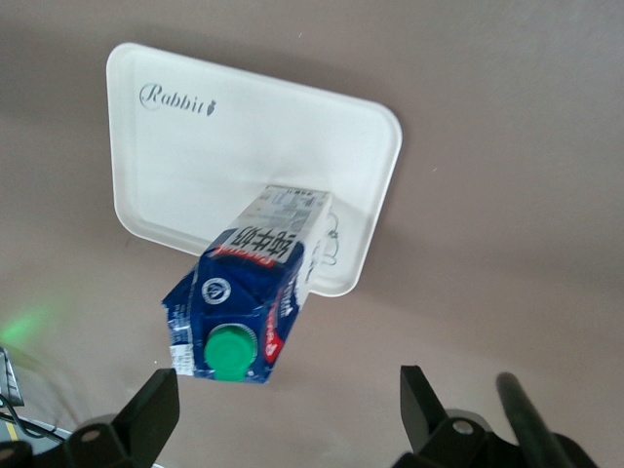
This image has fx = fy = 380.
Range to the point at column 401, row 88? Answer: 33 centimetres
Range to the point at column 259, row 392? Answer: 56 centimetres
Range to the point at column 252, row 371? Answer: 25 centimetres
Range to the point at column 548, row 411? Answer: 45 centimetres
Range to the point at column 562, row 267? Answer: 37 centimetres
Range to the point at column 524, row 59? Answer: 30 centimetres
